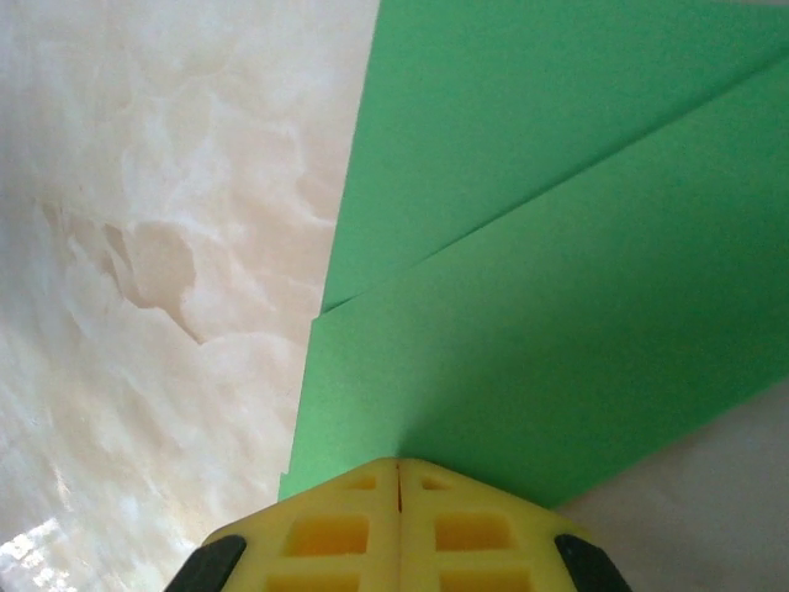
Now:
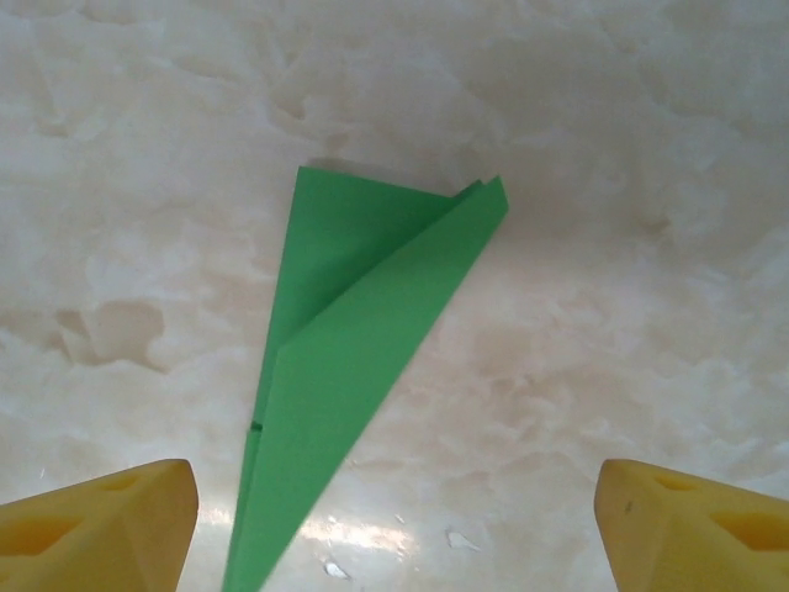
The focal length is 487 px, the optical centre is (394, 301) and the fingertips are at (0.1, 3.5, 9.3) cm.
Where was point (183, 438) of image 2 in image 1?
[219, 438]
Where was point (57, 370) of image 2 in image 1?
[112, 300]
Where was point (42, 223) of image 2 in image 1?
[83, 99]
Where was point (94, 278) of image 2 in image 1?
[129, 184]
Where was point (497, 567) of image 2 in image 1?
out of view
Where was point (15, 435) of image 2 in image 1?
[94, 362]
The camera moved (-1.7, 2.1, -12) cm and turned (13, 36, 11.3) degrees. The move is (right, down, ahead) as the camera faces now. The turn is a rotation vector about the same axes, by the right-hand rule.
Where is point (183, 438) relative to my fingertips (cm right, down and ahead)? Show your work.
Match in image 1: (219, 438)
Lens distortion: small
Without the rotation = (219, 438) rotated by (-13, -36, -11.3) degrees = (-318, 834)
Parallax in x = -318 − 183 = -501 px
Pixels from centre = -318 − 394 = -712 px
Depth = (focal length × move right − pixels from centre × move ahead) ÷ parallax = (487 × (-1.7) − (-712) × (-12)) ÷ (-501) = (-827.9 − 8544) ÷ (-501) = -9371.9 ÷ (-501) = 18.7 cm
Right of the camera = (x − centre x) × depth ÷ focal length = (183 − 394) × 18.7 ÷ 487 = -8.1 cm
Down from the camera = (y − centre y) × depth ÷ focal length = (438 − 301) × 18.7 ÷ 487 = 5.3 cm
From the fingertips = (right, down, depth) − fingertips = (-8.1, 5.3, 18.7) − (0.1, 3.5, 9.3) = (-8.2, 1.8, 9.4) cm
Is that point where the fingertips would close? no
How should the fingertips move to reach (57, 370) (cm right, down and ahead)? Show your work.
Match in image 1: (112, 300)
Lens distortion: small
Without the rotation = (112, 300) rotated by (-13, -36, -11.3) degrees = (-735, 670)
Parallax in x = -735 − 57 = -792 px
Pixels from centre = -735 − 394 = -1129 px
Depth = (focal length × move right − pixels from centre × move ahead) ÷ parallax = (487 × (-1.7) − (-1129) × (-12)) ÷ (-792) = (-827.9 − 13548) ÷ (-792) = -14375.9 ÷ (-792) = 18.2 cm
Right of the camera ≈ -12.8 cm
Down from the camera ≈ 2.6 cm
From the fingertips = (right, down, depth) − fingertips = (-12.8, 2.6, 18.2) − (0.1, 3.5, 9.3) = (-12.9, -0.9, 8.9) cm
Is that point where the fingertips would close? no
